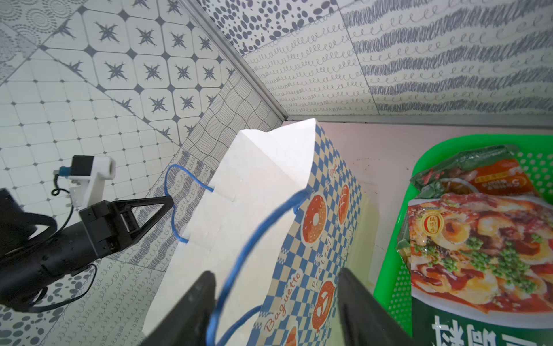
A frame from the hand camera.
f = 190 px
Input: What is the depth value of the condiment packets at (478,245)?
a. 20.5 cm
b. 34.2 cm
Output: a
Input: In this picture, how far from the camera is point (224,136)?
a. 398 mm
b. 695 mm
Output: b
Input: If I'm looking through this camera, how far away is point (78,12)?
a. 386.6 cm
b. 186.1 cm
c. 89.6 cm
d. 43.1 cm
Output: d
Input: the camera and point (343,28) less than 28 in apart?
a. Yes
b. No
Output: a
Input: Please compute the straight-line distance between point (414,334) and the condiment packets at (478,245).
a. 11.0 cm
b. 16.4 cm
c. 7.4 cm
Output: a
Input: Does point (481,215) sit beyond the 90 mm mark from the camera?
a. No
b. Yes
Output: b
